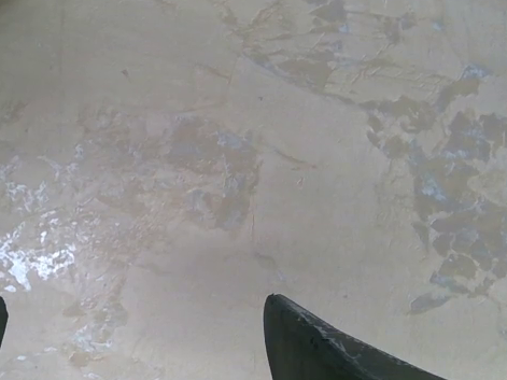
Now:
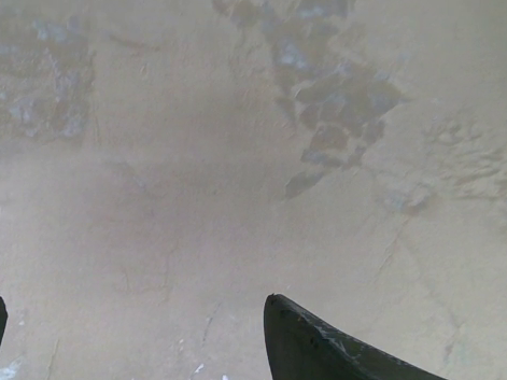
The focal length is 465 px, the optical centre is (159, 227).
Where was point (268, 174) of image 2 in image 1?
[396, 289]
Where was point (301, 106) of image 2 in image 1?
[435, 233]
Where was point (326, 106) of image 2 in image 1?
[459, 236]
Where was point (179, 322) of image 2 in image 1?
out of view
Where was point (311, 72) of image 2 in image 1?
[449, 205]
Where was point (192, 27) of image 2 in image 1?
[346, 153]
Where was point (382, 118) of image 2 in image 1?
out of view
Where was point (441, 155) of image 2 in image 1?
out of view
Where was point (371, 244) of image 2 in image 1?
[490, 373]
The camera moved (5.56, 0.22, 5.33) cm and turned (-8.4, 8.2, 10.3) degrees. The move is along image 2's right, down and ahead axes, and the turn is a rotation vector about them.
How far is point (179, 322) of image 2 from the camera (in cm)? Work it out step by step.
Match in image 1: out of view, so can't triangulate
Depth: about 32.9 cm
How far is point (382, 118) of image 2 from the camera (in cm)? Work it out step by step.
Match in image 1: out of view, so can't triangulate
Depth: about 34.2 cm
